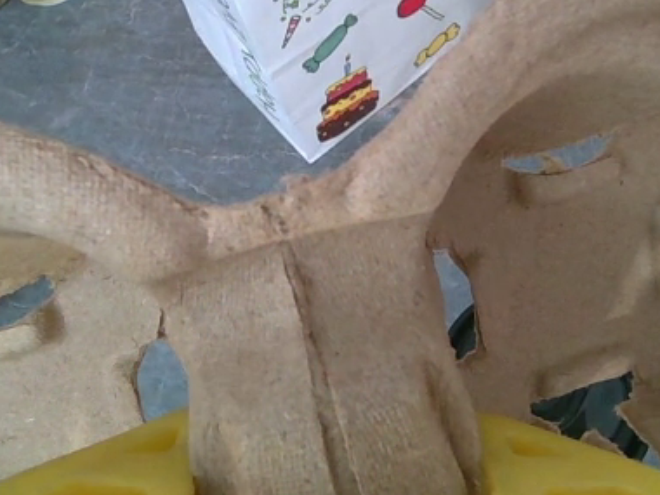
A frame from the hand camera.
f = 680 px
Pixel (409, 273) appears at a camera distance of 0.073 meters.
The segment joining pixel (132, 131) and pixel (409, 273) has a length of 0.452 meters.
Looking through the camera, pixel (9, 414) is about 0.112 meters away.
